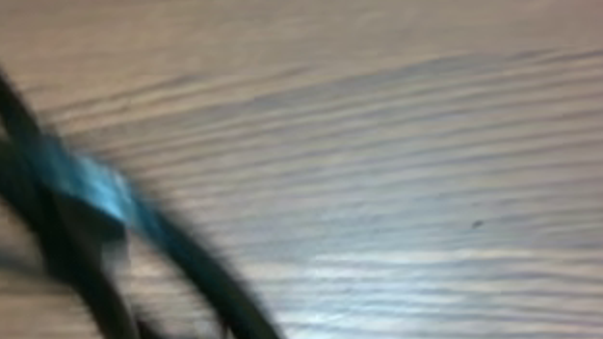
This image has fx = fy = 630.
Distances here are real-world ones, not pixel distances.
distance between the point at column 191, row 66 and the point at column 199, row 91:
0.7 in
direct distance the point at column 286, row 334–the point at column 314, row 91:
5.7 in
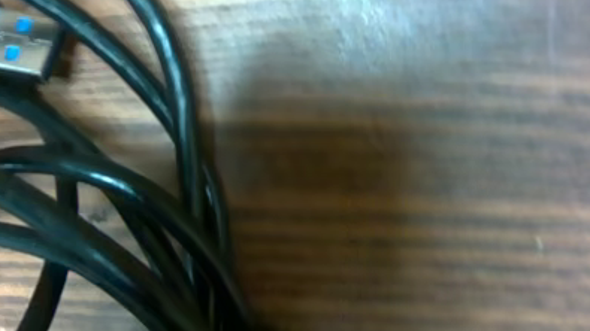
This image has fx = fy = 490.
distance between the point at column 35, row 206 and the point at column 114, row 276:
0.7 in
direct distance the point at column 165, row 14–the point at column 378, row 21:
1.6 in
